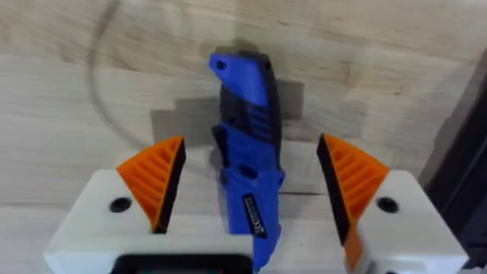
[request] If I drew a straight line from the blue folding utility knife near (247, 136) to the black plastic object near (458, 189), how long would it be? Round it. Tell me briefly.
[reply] I'd say 22 centimeters.
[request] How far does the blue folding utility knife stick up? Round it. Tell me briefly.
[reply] Its top is 5 centimeters up.
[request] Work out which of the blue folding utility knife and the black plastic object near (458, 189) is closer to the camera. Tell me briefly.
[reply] The blue folding utility knife is closer to the camera.
